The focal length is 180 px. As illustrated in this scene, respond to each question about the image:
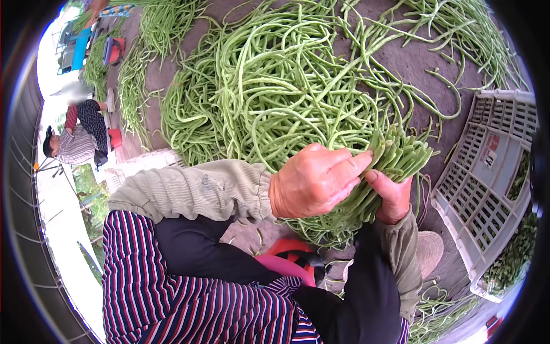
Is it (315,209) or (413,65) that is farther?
(413,65)

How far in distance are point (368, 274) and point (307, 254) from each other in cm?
31.8

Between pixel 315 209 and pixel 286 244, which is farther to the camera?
pixel 286 244

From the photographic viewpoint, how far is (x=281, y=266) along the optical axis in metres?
0.468

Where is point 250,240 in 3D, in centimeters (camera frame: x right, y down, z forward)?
(-11.2, 29.1, 71.6)

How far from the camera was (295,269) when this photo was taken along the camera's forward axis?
465mm

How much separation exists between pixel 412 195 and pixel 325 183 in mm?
417

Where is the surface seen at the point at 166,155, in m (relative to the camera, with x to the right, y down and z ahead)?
(-0.426, -0.067, 0.589)

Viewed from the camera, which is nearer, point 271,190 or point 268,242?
point 271,190

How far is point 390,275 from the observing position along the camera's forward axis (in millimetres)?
199

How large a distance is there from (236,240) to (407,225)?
0.713m

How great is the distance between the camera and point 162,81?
60.3 cm

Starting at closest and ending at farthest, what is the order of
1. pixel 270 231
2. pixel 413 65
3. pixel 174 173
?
pixel 174 173 < pixel 413 65 < pixel 270 231

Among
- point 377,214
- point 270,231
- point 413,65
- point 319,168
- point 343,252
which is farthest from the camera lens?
point 270,231

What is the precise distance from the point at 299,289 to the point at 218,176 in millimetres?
347

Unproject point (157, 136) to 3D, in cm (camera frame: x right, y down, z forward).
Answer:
(-62.1, -18.9, 75.2)

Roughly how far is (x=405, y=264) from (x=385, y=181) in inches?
6.47

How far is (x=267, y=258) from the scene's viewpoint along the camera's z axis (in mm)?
487

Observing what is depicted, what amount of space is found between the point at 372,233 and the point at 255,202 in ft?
0.924

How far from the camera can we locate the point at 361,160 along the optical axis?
0.171 m

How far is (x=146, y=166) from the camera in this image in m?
0.492

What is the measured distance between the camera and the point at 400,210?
0.189 meters

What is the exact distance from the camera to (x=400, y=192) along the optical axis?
182mm
